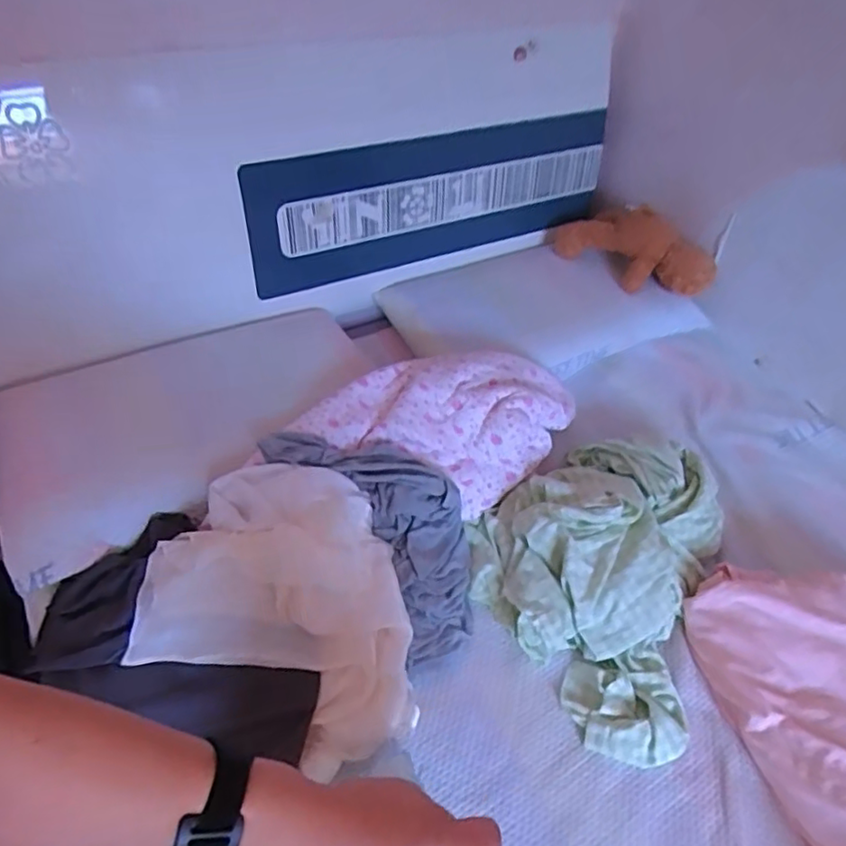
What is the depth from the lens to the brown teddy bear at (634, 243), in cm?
151.7
